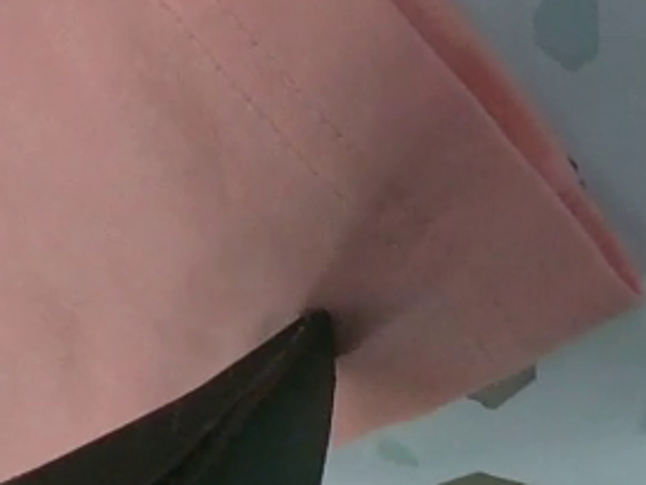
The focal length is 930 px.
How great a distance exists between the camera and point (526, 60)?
126 mm

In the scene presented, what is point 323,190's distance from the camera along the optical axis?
0.464 feet

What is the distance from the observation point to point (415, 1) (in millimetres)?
125

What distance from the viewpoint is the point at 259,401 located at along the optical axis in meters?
0.11

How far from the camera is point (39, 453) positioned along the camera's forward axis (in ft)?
0.58

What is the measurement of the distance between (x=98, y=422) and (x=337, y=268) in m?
0.05

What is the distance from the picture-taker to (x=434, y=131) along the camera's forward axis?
134 mm

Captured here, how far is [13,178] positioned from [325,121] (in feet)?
0.16

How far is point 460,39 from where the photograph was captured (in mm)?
126

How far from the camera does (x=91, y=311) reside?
0.523ft

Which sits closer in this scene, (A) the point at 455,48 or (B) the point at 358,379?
(A) the point at 455,48

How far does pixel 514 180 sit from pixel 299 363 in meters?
0.04

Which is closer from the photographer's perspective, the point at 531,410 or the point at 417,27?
the point at 417,27

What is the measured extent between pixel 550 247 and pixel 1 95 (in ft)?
0.27

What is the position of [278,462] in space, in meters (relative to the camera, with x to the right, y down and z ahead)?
(-0.005, 0.026, 0.115)

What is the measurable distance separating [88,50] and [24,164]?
0.86 inches

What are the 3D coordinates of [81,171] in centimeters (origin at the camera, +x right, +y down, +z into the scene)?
(-3.5, -1.1, 14.6)

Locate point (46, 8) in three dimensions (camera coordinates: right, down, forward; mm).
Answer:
(-37, -32, 135)

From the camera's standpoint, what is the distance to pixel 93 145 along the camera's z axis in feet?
0.47

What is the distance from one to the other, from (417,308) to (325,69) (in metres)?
0.04

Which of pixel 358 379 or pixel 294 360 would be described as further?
pixel 358 379
